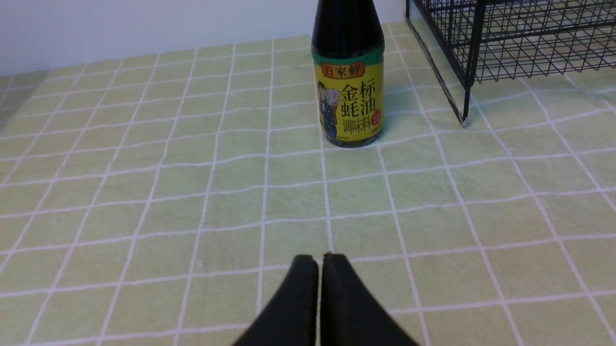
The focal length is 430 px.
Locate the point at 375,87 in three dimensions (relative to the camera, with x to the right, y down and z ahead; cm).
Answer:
(5.1, -7.1, 33.9)

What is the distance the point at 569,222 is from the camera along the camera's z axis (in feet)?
0.946

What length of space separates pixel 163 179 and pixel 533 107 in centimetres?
32.6

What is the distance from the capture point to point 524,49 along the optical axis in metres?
0.457

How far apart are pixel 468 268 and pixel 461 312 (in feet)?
0.102

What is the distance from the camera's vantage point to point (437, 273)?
272 millimetres

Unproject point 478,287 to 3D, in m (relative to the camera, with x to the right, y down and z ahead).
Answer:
(0.101, 0.066, 0.261)

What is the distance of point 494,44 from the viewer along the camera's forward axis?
0.470m

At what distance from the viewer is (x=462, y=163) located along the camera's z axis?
1.117 feet

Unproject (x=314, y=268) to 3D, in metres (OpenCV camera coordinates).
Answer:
(0.001, 0.022, 0.105)

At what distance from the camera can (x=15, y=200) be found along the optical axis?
0.370 metres

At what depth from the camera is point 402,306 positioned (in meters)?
0.258

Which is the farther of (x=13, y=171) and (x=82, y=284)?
(x=13, y=171)

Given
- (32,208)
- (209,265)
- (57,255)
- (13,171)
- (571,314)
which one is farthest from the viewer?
(13,171)

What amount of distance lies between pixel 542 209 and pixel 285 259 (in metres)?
0.179

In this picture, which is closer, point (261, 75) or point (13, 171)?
point (13, 171)

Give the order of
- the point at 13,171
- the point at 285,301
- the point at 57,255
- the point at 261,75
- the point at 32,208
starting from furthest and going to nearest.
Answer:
the point at 261,75
the point at 13,171
the point at 32,208
the point at 57,255
the point at 285,301

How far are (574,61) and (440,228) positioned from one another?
0.264 m

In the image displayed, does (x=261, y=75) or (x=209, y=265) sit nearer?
(x=209, y=265)

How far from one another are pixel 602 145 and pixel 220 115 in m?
0.332

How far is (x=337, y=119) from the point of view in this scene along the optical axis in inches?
13.95

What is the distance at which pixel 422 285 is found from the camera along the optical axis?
0.874ft

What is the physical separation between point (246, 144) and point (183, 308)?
165mm
